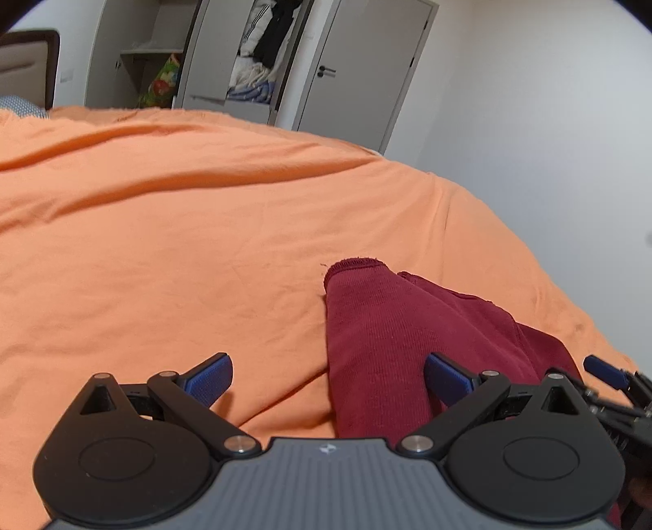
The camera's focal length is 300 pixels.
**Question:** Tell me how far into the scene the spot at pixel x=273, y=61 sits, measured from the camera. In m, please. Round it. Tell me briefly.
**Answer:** The z-distance from the camera to the spot at pixel x=273, y=61 is 2.1 metres.

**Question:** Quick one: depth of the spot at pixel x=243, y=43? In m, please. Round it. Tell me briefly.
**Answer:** Along the camera's viewing axis, the spot at pixel x=243, y=43 is 1.9 metres out.

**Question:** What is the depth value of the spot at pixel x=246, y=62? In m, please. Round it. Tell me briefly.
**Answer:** The distance between the lens and the spot at pixel x=246, y=62 is 2.0 metres.

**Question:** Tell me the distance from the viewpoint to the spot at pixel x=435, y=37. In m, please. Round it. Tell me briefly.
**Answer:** The distance from the camera to the spot at pixel x=435, y=37 is 2.0 metres.

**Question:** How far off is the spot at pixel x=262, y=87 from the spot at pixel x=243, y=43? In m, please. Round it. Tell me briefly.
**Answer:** From the spot at pixel x=243, y=43 to the spot at pixel x=262, y=87 it is 0.5 metres.

